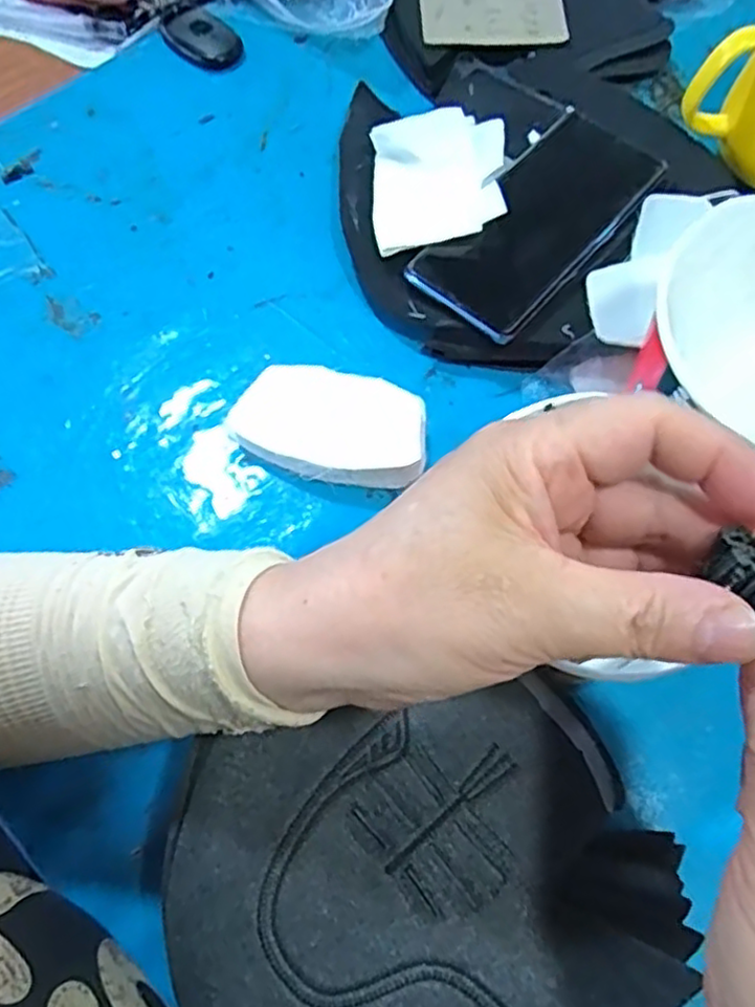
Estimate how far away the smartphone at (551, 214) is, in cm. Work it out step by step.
Edges: (618, 140), (449, 312)
Real size across the line of sight: about 13.5 cm
Apparent size = sqrt((618 - 449)^2 + (312 - 140)^2) = 241 px
Focal length: about 700 px
Depth = focal length * real size / apparent size = 700 * 13.5 / 241 = 39.2 cm
